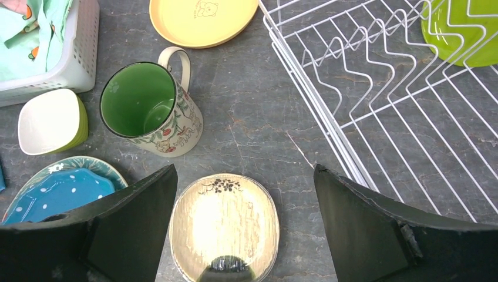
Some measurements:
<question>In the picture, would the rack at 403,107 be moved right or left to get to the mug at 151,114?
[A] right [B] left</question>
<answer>B</answer>
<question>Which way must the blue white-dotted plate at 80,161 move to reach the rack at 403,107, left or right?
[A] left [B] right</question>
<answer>B</answer>
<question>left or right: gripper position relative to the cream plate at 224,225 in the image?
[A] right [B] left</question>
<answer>A</answer>
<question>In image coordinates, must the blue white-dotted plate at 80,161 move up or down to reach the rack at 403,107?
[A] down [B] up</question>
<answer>B</answer>
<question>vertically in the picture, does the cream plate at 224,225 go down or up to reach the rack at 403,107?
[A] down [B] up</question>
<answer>B</answer>
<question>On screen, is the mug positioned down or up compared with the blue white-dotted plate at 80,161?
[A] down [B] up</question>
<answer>B</answer>
